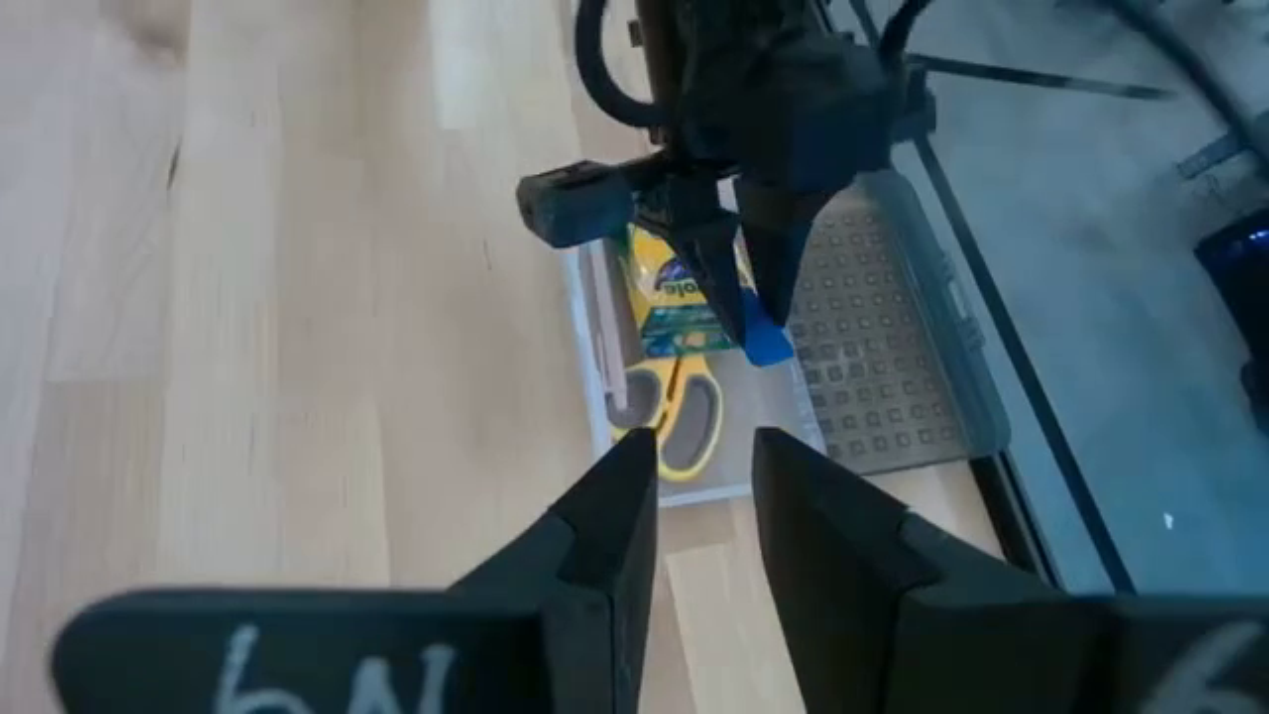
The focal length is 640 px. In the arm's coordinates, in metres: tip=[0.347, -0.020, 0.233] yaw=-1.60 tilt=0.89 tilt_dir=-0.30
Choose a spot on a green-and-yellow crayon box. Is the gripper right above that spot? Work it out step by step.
Green-and-yellow crayon box: pixel (681, 330)
Where the gripper would land: (499, 612)
Error right in the image ≈ 0.091 m
Error up in the image ≈ 0.164 m
Image right, in the arm's axes = (cos(yaw), sin(yaw)) = (cos(-1.60), sin(-1.60)) = (-0.029, -1.000)
Image up, in the arm's axes = (-sin(yaw), cos(yaw)) = (1.000, -0.029)
Move = error right * image right + error up * image up = 0.091 * (-0.029, -1.000) + 0.164 * (1.000, -0.029) = (0.161, -0.096) m
Target = tip + move = (0.347, -0.020) + (0.161, -0.096) = (0.508, -0.116) m
Length of the move = sqrt(0.161^2 + (-0.096)^2) = 0.187 m
Lined up (within 0.02 m)? 0.187 >= 0.02, so no
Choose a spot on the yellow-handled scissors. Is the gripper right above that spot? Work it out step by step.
Yellow-handled scissors: pixel (671, 385)
Where the gripper would land: (499, 612)
Error right in the image ≈ 0.087 m
Error up in the image ≈ 0.130 m
Image right, in the arm's axes = (cos(yaw), sin(yaw)) = (cos(-1.60), sin(-1.60)) = (-0.029, -1.000)
Image up, in the arm's axes = (-sin(yaw), cos(yaw)) = (1.000, -0.029)
Move = error right * image right + error up * image up = 0.087 * (-0.029, -1.000) + 0.130 * (1.000, -0.029) = (0.127, -0.091) m
Target = tip + move = (0.347, -0.020) + (0.127, -0.091) = (0.474, -0.111) m
Length of the move = sqrt(0.127^2 + (-0.091)^2) = 0.156 m
Lined up (within 0.02 m)? 0.156 >= 0.02, so no
